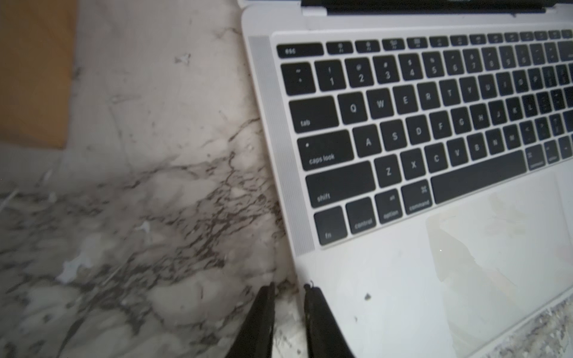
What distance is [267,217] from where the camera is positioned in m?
0.105

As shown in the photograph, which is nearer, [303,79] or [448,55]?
[303,79]

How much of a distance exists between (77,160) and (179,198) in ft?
0.141

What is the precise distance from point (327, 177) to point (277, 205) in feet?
0.099

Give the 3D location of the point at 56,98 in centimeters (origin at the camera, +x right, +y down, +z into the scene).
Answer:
(-9.1, -3.1, 7.8)

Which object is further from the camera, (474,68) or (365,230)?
(474,68)

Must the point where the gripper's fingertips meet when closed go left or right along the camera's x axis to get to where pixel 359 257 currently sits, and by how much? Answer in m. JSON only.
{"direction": "right", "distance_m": 0.039}

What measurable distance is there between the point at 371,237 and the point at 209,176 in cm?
9.1

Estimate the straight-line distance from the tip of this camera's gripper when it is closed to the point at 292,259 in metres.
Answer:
0.017

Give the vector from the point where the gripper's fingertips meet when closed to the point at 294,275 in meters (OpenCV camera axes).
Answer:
(0.003, -0.004, 0.012)

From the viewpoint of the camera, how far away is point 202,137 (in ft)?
0.324

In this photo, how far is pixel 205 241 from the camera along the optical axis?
3.81 inches

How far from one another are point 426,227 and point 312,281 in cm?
7.8

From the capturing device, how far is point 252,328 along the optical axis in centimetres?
6.7

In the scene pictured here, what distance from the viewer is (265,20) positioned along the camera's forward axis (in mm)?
103

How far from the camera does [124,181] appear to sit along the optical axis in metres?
0.090

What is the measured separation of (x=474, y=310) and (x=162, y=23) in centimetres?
23.9

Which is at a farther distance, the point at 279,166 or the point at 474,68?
the point at 474,68

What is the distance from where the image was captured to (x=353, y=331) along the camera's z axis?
0.348ft

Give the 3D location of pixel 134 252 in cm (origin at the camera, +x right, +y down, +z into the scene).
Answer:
(-6.9, 2.9, 8.9)

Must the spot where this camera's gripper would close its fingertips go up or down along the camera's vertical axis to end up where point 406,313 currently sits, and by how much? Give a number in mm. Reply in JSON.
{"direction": "down", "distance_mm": 20}

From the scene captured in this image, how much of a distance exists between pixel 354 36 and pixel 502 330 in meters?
0.207

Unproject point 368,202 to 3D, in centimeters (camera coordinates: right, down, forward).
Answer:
(4.5, 1.1, 11.3)

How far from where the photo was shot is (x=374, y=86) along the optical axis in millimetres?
118

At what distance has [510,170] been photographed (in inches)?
5.80
